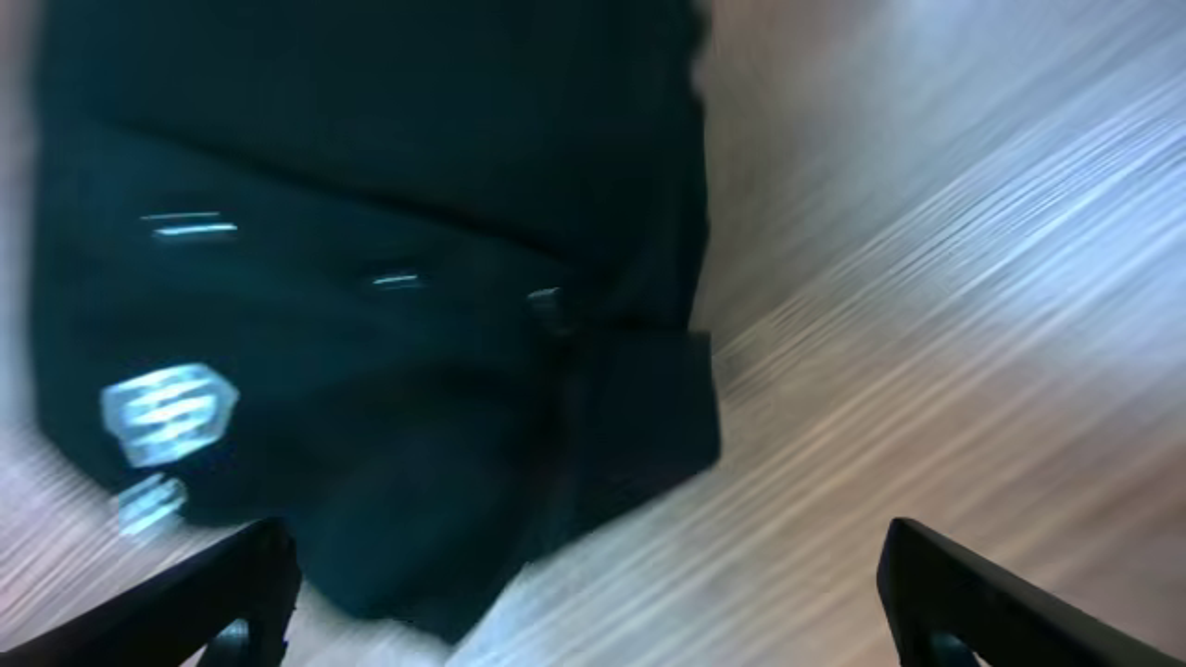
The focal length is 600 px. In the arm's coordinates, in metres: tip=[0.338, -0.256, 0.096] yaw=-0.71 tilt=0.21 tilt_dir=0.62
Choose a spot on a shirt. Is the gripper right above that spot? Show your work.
Shirt: pixel (410, 278)
Spot straight below the gripper: (574, 353)
Gap right in the picture ~ -0.053 m
Gap up in the picture ~ 0.025 m
Picture right, in the arm's axes = (cos(yaw), sin(yaw)) = (cos(-0.71), sin(-0.71)) = (0.758, -0.652)
Picture up, in the arm's axes = (-sin(yaw), cos(yaw)) = (0.652, 0.758)
Move = gap right * picture right + gap up * picture up = -0.053 * (0.758, -0.652) + 0.025 * (0.652, 0.758) = (-0.024, 0.054) m
Goal = tip + move = (0.338, -0.256) + (-0.024, 0.054) = (0.314, -0.202) m
Length of the move = sqrt((-0.024)**2 + 0.054**2) = 0.059 m
Lined up (within 0.02 m)? 0.059 >= 0.02, so no
